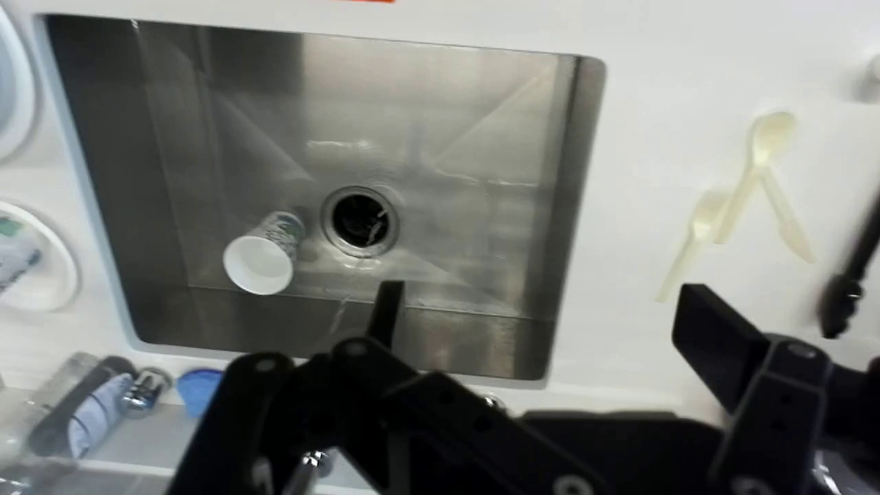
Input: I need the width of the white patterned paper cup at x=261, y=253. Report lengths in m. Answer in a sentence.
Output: Measured across, the white patterned paper cup at x=261, y=253 comes to 0.084 m.
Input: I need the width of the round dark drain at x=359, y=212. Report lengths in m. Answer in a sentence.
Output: Measured across, the round dark drain at x=359, y=212 comes to 0.086 m.
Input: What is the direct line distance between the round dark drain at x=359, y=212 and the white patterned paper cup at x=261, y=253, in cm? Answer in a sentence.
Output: Measured point to point, the round dark drain at x=359, y=212 and the white patterned paper cup at x=261, y=253 are 15.6 cm apart.
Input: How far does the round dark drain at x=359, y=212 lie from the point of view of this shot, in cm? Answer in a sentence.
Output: The estimated depth of the round dark drain at x=359, y=212 from the camera is 75.5 cm.
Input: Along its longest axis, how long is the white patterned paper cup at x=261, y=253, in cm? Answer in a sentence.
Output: End to end, the white patterned paper cup at x=261, y=253 spans about 12.2 cm.
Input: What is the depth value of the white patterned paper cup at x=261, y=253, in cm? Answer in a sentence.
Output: The z-distance from the camera to the white patterned paper cup at x=261, y=253 is 67.0 cm.
